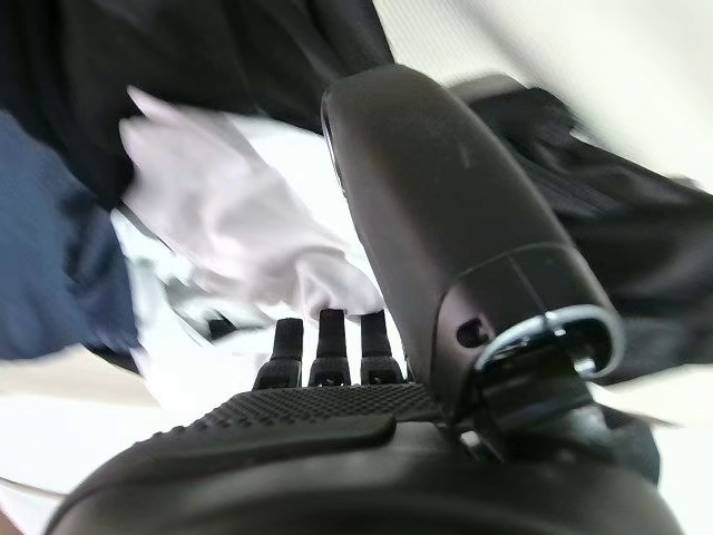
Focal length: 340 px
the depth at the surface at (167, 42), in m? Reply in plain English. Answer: From where the picture was taken, the surface at (167, 42) is about 0.150 metres away.
